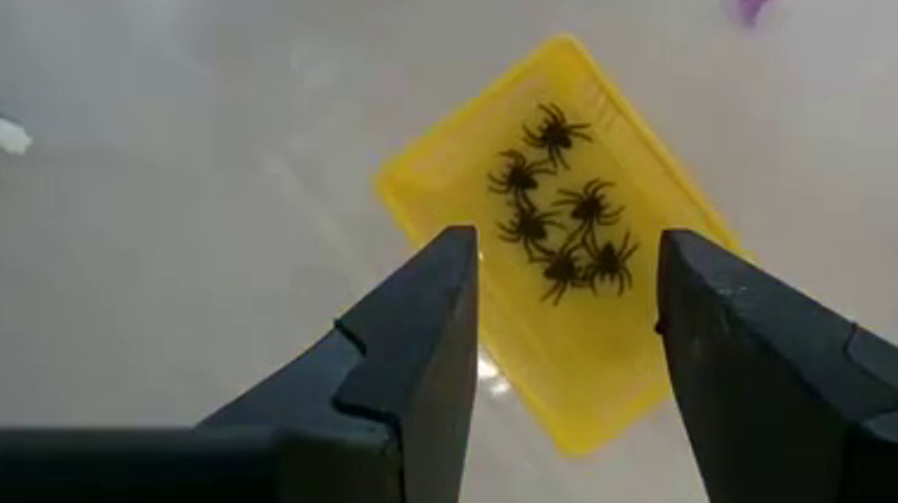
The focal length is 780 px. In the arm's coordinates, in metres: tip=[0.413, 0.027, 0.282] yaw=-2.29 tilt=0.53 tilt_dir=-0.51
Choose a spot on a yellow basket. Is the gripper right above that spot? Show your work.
Yellow basket: at (554, 288)
Spot straight below the gripper: (601, 267)
Error right in the image ≈ -0.023 m
Error up in the image ≈ -0.011 m
Image right, in the arm's axes = (cos(yaw), sin(yaw)) = (cos(-2.29), sin(-2.29)) = (-0.659, -0.752)
Image up, in the arm's axes = (-sin(yaw), cos(yaw)) = (0.752, -0.659)
Move = error right · image right + error up · image up = -0.023 · (-0.659, -0.752) + (-0.011) · (0.752, -0.659) = (0.007, 0.025) m
Goal = tip + move = (0.413, 0.027) + (0.007, 0.025) = (0.420, 0.052) m
Distance to move = √(0.007² + 0.025²) = 0.026 m
Lined up (within 0.02 m)? 0.026 ≥ 0.02, so no
